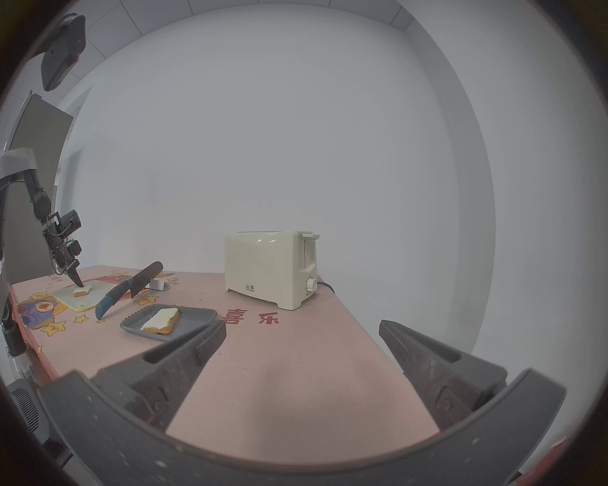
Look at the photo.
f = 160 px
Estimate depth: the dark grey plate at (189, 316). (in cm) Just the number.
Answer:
25.6
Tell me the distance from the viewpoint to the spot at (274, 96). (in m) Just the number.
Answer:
0.597
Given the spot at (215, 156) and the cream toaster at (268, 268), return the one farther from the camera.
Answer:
spot at (215, 156)
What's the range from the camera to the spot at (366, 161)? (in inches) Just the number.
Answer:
26.1
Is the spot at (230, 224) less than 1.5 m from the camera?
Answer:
yes
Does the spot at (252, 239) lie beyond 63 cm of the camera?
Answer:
no
